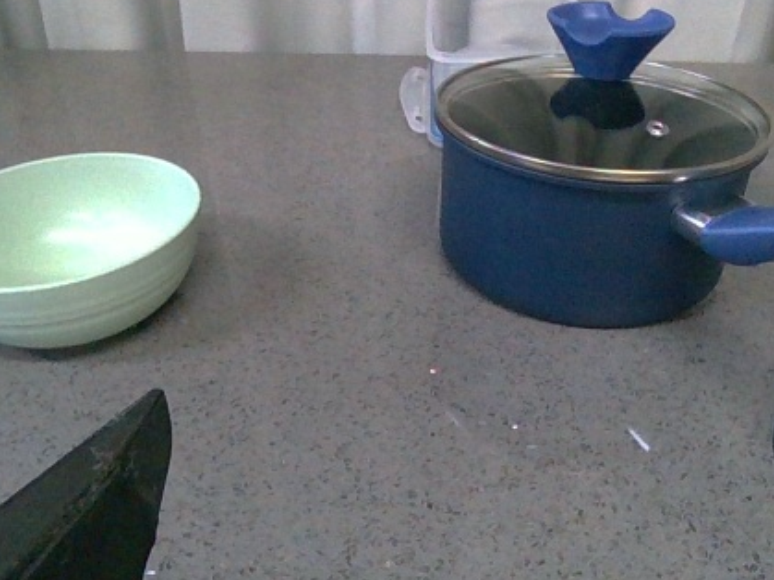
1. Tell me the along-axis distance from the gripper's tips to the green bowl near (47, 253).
270 millimetres
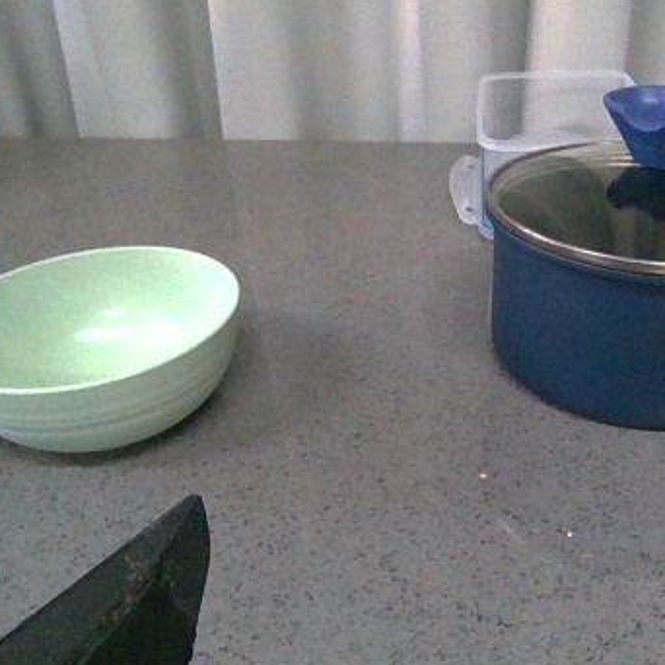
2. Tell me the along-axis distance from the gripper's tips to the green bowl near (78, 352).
271 millimetres
